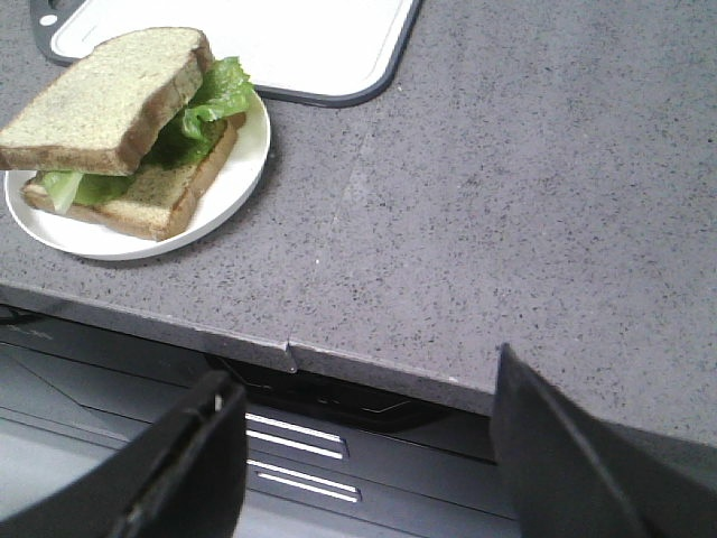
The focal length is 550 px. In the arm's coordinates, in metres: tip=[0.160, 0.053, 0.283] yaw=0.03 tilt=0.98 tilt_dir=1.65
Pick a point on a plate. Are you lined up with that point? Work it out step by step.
Plate: pixel (95, 241)
Going straight down, the gripper lands: below the picture
Gap right in the picture ≈ -0.189 m
Gap up in the picture ≈ 0.180 m
Picture right, in the arm's axes = (cos(yaw), sin(yaw)) = (cos(0.03), sin(0.03)) = (1.000, 0.030)
Picture up, in the arm's axes = (-sin(yaw), cos(yaw)) = (-0.030, 1.000)
Move = gap right × picture right + gap up × picture up = -0.189 × (1.000, 0.030) + 0.180 × (-0.030, 1.000) = (-0.194, 0.174) m
Goal = tip + move = (0.160, 0.053) + (-0.194, 0.174) = (-0.034, 0.227) m
Length of the move = √((-0.194)² + 0.174²) = 0.261 m
Lined up (within 0.02 m)? 0.261 ≥ 0.02, so no
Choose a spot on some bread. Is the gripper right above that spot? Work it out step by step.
Bread: pixel (98, 118)
Going straight down, the gripper lands: below the picture
Gap right in the picture ≈ -0.166 m
Gap up in the picture ≈ 0.222 m
Picture right, in the arm's axes = (cos(yaw), sin(yaw)) = (cos(0.03), sin(0.03)) = (1.000, 0.030)
Picture up, in the arm's axes = (-sin(yaw), cos(yaw)) = (-0.030, 1.000)
Move = gap right × picture right + gap up × picture up = -0.166 × (1.000, 0.030) + 0.222 × (-0.030, 1.000) = (-0.173, 0.217) m
Goal = tip + move = (0.160, 0.053) + (-0.173, 0.217) = (-0.013, 0.270) m
Length of the move = √((-0.173)² + 0.217²) = 0.278 m
Lined up (within 0.02 m)? 0.278 ≥ 0.02, so no
